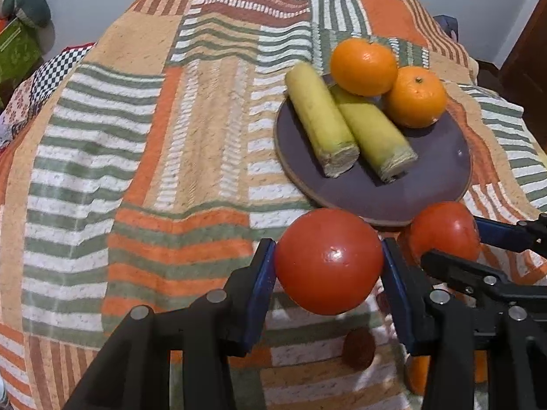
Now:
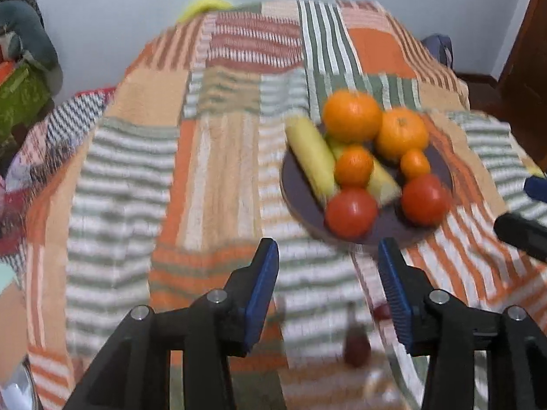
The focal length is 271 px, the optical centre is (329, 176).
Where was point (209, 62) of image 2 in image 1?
[206, 7]
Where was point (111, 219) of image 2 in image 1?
[76, 173]
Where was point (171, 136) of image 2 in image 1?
[154, 81]
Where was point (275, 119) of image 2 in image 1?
[273, 69]
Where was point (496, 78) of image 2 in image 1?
[498, 66]
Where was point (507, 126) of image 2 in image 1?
[520, 108]
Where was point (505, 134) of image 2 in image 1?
[517, 115]
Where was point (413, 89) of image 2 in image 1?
[423, 57]
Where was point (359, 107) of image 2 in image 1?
[373, 56]
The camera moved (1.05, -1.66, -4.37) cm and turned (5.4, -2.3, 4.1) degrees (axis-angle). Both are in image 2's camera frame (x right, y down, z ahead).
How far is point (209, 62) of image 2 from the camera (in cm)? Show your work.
In image 1: (206, 7)
Lens distortion: too large to triangulate
Depth ≈ 38.2 cm
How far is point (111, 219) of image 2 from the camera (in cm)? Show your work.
In image 1: (76, 173)
Lens distortion: too large to triangulate
Depth ≈ 21.6 cm
